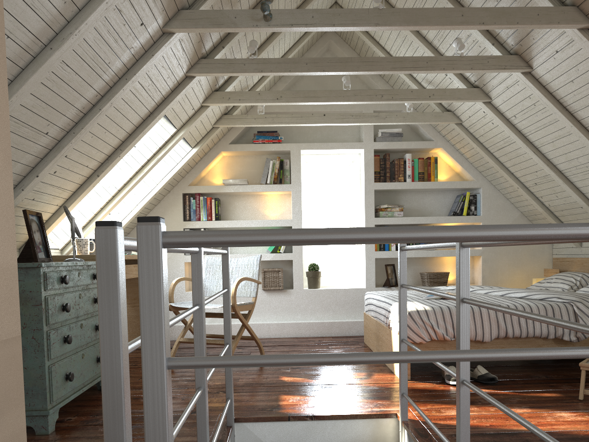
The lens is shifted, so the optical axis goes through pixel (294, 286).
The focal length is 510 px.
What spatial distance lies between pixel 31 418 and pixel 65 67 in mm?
1513

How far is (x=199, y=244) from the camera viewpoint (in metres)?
0.68

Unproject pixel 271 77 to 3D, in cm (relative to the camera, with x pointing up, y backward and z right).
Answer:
(179, -434, -20)

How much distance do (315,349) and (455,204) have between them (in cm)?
208

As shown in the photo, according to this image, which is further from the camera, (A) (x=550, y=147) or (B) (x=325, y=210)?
(B) (x=325, y=210)

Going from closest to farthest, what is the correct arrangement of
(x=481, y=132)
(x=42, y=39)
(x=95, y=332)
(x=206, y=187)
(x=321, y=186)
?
(x=42, y=39) < (x=95, y=332) < (x=481, y=132) < (x=206, y=187) < (x=321, y=186)

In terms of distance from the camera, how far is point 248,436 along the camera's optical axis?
8.03ft

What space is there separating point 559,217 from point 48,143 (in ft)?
13.1

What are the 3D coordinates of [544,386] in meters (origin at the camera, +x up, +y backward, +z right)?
(-0.57, -2.87, 1.42)

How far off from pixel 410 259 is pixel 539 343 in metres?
2.09

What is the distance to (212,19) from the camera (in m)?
2.44

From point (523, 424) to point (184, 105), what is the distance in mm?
3001

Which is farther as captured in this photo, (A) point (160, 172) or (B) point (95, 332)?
(A) point (160, 172)

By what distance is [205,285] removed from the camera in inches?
157

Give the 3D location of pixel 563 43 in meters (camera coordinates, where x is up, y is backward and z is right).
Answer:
(1.31, -2.73, 1.45)

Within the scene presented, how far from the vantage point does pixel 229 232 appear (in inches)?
26.8

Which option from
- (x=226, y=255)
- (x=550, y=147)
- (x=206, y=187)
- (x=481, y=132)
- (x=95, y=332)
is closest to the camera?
(x=226, y=255)

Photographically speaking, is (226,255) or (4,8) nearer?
(4,8)

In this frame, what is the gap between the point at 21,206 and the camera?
2.71m

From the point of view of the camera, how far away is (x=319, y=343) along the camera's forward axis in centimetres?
442

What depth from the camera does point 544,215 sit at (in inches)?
176

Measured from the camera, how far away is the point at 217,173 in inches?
196

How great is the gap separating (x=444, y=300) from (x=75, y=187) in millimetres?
2429
